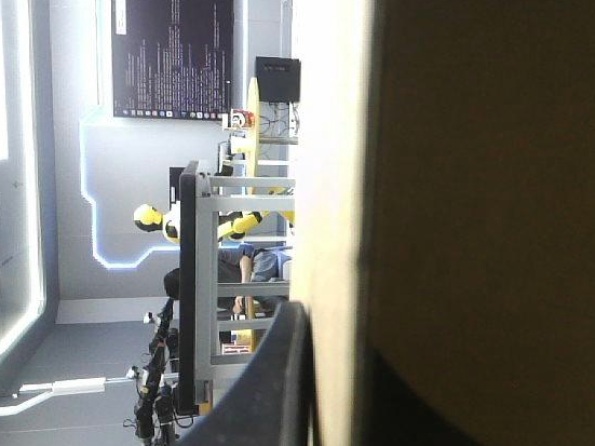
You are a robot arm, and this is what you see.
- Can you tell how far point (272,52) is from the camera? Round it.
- 17 feet
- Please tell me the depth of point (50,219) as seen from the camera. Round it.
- 17 feet
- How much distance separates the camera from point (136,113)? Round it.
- 17 feet
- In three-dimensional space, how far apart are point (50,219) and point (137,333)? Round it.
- 4 feet
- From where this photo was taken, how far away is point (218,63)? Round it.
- 17 feet
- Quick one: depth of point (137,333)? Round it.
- 16 feet
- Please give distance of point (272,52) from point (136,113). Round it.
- 5 feet
